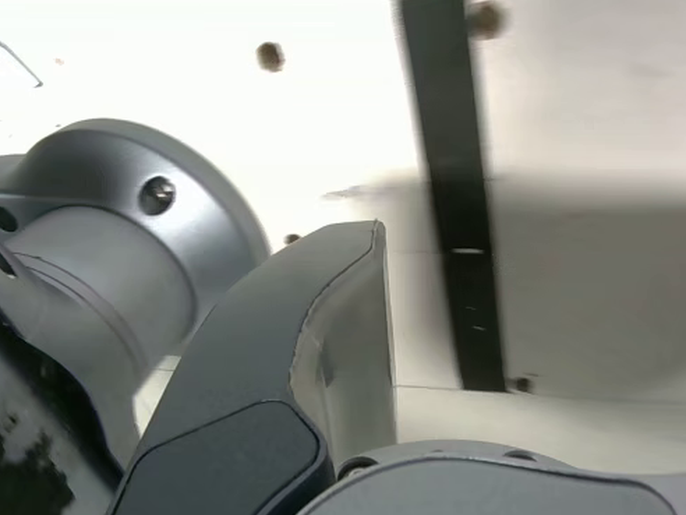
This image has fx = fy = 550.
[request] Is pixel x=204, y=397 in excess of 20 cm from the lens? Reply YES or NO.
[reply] NO
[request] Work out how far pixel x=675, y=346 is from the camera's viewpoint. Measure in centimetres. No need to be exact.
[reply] It's roughly 18 cm from the lens.
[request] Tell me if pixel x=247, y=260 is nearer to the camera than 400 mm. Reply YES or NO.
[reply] YES
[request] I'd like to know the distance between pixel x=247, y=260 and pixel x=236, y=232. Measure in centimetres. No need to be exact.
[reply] Best guess: 1 cm.
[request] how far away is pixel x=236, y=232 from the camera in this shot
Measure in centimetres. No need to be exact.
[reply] 20 cm, roughly.
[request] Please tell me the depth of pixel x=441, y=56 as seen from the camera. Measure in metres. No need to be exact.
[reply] Somewhere near 0.15 m.
